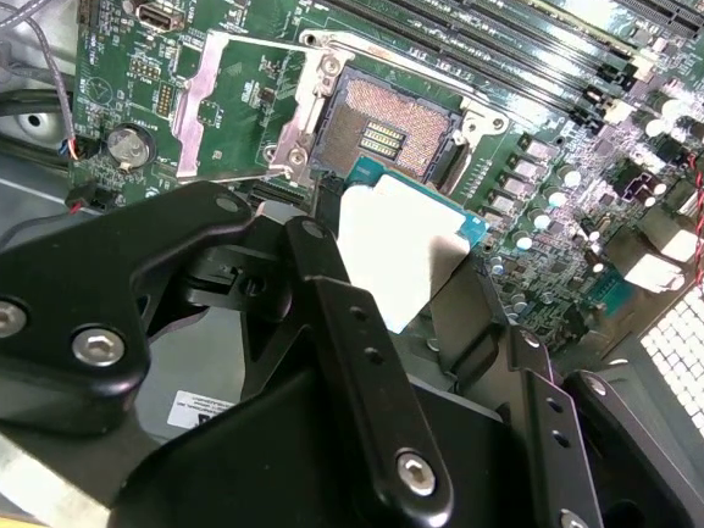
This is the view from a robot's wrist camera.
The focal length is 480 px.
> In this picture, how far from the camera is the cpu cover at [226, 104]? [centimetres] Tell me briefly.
Approximately 22.8 cm.
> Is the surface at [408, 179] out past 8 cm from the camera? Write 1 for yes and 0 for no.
1
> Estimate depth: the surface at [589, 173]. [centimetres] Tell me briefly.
24.1 cm from the camera.
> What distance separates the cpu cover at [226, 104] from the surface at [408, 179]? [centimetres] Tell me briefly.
That's roughly 12.0 cm.
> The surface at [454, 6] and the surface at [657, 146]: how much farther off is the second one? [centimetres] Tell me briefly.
Close to 3.1 cm.
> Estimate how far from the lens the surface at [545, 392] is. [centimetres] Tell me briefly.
It's about 9.8 cm away.
